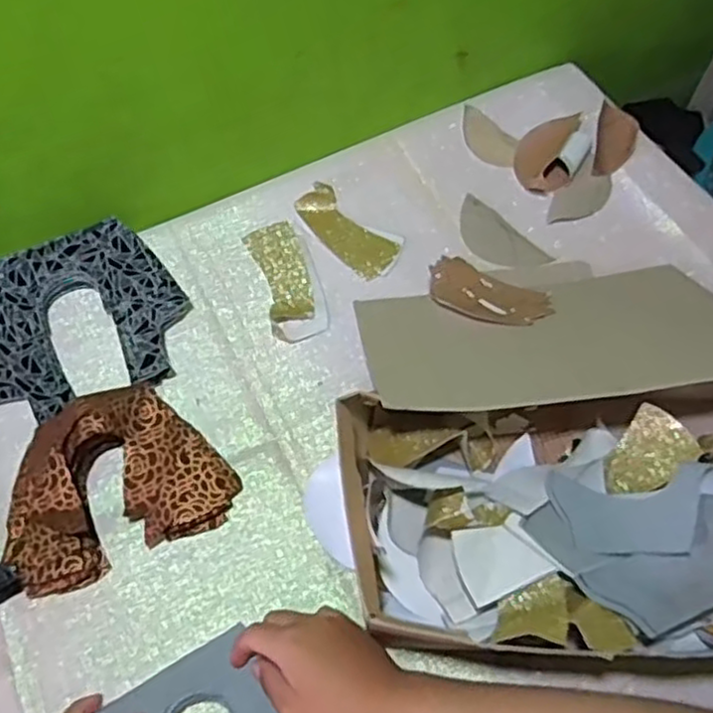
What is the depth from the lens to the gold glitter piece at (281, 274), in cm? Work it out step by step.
Edges: (268, 225), (306, 341)
Actual size across the line of sight ~ 12.3 cm
Size in the image = sqrt((306 - 268)**2 + (341 - 225)**2) = 122 px
Focal length ~ 700 px
Distance from the camera = focal length * actual size / size in the image = 700 * 12.3 / 122 = 70.6 cm
